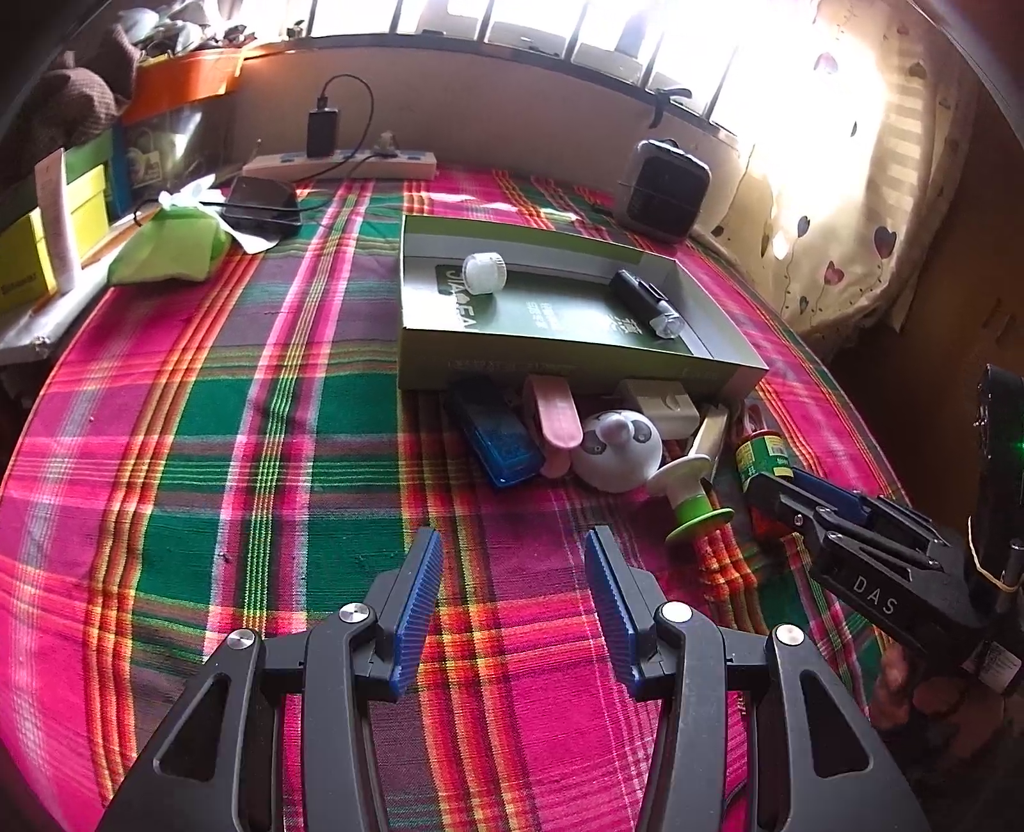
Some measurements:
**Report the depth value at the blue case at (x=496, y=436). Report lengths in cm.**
Estimated at 16.0 centimeters.

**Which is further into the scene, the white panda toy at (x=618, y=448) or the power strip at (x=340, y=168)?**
Probably the power strip.

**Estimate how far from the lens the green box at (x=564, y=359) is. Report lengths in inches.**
7.2 inches.

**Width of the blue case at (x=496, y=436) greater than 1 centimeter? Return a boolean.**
True

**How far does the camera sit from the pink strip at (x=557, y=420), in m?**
Depth: 0.164 meters.

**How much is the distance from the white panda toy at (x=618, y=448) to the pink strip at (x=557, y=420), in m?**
Roughly 0.030 meters in a straight line.

